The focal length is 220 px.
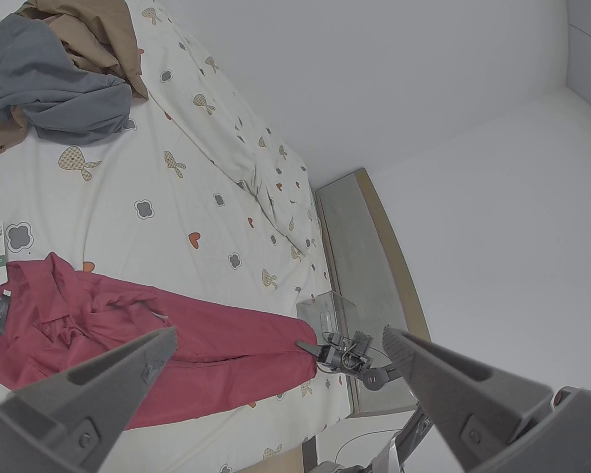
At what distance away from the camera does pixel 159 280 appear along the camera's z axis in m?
0.381

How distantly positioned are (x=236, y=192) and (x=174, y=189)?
27.2 cm

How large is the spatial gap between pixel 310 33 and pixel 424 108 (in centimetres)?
87.0

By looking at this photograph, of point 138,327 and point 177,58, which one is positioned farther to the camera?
point 177,58

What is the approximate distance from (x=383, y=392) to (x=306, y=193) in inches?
42.70

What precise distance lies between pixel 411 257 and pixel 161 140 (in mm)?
1355

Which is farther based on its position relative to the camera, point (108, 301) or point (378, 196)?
point (378, 196)

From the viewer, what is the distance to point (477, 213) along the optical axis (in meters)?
1.159

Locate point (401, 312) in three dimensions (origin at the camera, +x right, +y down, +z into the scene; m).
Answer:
(0.531, 0.378, 1.020)

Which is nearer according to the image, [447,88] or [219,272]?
[219,272]

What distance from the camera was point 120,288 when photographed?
28.1cm

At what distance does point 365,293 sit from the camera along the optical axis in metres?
1.150

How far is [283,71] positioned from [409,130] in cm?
93.5

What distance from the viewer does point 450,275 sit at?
3.611ft

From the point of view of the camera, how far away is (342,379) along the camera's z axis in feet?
3.036

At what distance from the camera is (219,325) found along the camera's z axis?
1.414ft

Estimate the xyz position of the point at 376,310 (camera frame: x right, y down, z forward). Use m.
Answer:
(0.421, 0.384, 1.082)

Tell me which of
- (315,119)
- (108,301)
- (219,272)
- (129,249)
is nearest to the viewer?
(108,301)

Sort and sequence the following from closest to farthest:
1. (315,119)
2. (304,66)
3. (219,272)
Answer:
1. (219,272)
2. (304,66)
3. (315,119)

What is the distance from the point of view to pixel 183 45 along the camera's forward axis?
1.889ft

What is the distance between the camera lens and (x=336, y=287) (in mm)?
1253

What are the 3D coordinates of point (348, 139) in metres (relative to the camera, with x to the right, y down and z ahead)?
(0.352, -0.620, 1.330)

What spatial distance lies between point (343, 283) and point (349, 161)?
0.847 m
